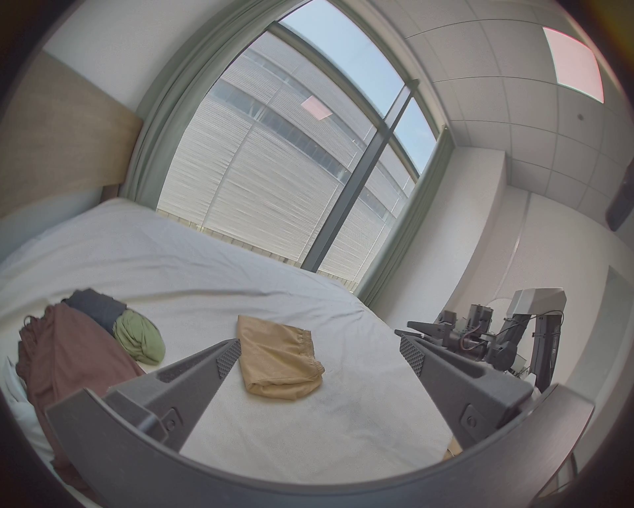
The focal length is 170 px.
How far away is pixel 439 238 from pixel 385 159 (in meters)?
1.143

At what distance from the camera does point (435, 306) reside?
1.639 metres

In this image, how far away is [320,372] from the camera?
42.7 centimetres

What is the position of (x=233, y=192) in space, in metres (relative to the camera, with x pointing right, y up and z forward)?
(-0.602, 0.442, 1.121)

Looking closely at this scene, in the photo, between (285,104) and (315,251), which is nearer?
(285,104)

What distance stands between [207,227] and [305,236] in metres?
0.835

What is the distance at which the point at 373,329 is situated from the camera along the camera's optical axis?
101.8 cm

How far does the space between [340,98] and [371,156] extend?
61.1 cm

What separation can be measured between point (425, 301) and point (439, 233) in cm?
84.7

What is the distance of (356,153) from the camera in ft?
4.911

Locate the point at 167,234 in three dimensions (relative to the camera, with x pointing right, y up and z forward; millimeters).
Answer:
(-748, 98, 686)

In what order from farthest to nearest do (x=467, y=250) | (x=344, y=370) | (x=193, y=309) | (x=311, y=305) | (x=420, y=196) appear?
(x=420, y=196) > (x=467, y=250) > (x=311, y=305) > (x=344, y=370) > (x=193, y=309)

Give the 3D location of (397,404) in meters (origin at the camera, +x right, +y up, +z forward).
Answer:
(0.281, -0.526, 0.441)

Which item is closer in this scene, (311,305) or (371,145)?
(311,305)

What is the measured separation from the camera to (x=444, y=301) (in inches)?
62.50

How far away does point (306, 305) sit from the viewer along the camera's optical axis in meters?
0.882

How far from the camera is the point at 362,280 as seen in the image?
197.7cm

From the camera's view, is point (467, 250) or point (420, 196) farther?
point (420, 196)

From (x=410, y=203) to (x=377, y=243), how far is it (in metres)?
0.613

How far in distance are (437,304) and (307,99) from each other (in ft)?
7.754

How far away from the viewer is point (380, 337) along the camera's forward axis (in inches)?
37.11

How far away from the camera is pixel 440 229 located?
72.47 inches

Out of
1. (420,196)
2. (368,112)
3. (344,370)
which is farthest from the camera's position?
(420,196)
